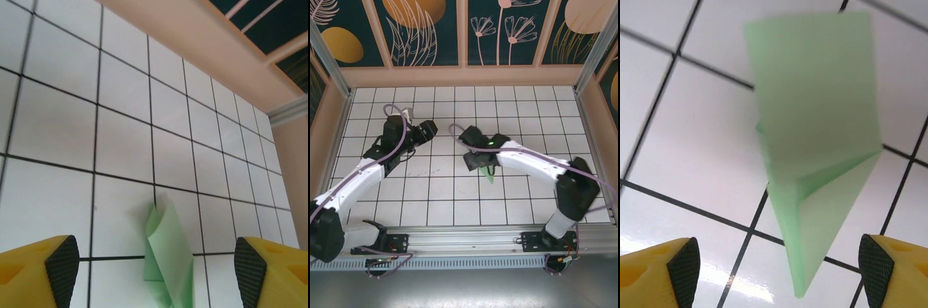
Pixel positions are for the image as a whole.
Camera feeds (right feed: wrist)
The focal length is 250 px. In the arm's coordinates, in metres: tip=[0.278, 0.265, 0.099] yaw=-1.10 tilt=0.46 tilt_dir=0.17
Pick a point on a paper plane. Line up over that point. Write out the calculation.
Paper plane: pixel (819, 128)
Spot straight below the gripper: (759, 199)
Offset right in the picture ≈ 0.048 m
Offset up in the picture ≈ 0.053 m
Picture right, in the arm's axes = (cos(yaw), sin(yaw)) = (cos(-1.10), sin(-1.10)) = (0.454, -0.891)
Picture up, in the arm's axes = (-sin(yaw), cos(yaw)) = (0.891, 0.454)
Move = offset right × picture right + offset up × picture up = 0.048 × (0.454, -0.891) + 0.053 × (0.891, 0.454) = (0.069, -0.019) m
New position = tip + move = (0.278, 0.265) + (0.069, -0.019) = (0.347, 0.246) m
Distance to move = √(0.069² + (-0.019)²) = 0.072 m
Lined up before moving (within 0.02 m)? 0.072 ≥ 0.02, so no
